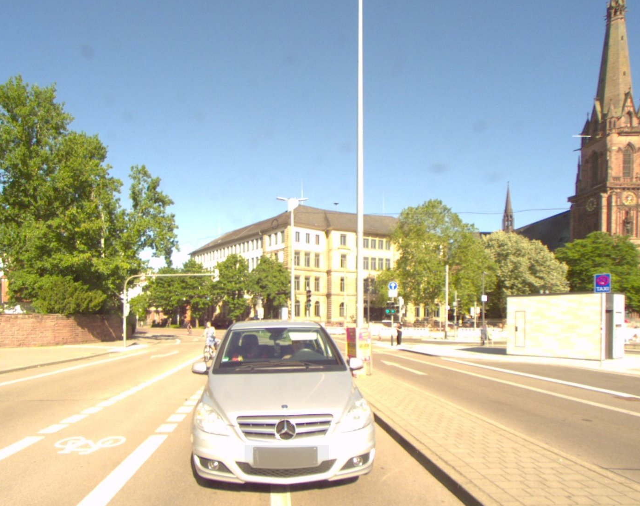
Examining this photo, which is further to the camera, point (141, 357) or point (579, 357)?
point (141, 357)

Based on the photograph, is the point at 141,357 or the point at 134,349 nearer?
the point at 141,357

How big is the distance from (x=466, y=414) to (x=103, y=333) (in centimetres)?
3329

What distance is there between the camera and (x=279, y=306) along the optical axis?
232 feet

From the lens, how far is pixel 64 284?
2900cm

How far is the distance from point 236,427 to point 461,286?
66.1m

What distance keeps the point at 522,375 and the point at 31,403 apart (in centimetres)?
1414

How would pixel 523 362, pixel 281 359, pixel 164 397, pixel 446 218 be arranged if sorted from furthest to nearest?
pixel 446 218 > pixel 523 362 > pixel 164 397 > pixel 281 359

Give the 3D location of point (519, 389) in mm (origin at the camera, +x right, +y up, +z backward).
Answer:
(4932, -3473, -10866)

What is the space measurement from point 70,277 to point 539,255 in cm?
6468

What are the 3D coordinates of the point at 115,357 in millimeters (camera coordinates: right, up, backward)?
(-10974, -5467, -20710)

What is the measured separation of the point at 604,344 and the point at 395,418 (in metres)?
15.7

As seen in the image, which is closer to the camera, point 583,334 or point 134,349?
point 583,334

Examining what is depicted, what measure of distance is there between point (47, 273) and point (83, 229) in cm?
479

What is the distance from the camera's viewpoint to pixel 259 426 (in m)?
3.41

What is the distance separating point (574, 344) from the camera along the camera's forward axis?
746 inches

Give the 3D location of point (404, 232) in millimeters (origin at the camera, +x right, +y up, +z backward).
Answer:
(13280, 2816, -72586)

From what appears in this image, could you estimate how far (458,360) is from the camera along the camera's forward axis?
19.1 metres

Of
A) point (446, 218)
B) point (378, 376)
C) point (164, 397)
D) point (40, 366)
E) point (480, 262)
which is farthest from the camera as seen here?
point (446, 218)

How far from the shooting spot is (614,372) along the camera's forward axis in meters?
14.8

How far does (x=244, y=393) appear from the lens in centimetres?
392

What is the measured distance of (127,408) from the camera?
7.78m

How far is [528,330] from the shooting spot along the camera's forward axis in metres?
20.4
